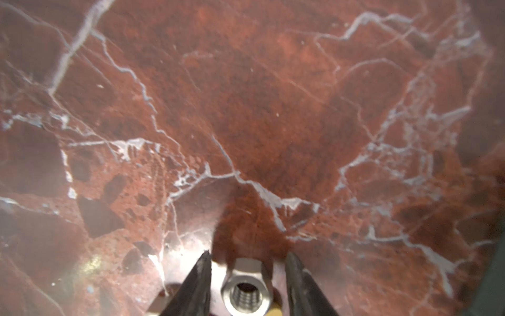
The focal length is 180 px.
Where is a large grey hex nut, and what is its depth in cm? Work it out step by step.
Pixel: (246, 290)
Edges: (222, 287), (272, 287)
Size in the image = 272 − 222 = 50 px
Physical size ≈ 2.5 cm
Distance from the camera = focal length × physical size / size in the image = 180 × 2.5 / 50 = 9.0 cm
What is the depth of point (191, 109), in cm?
9.4
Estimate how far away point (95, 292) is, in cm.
11.4
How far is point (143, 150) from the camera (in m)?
0.099
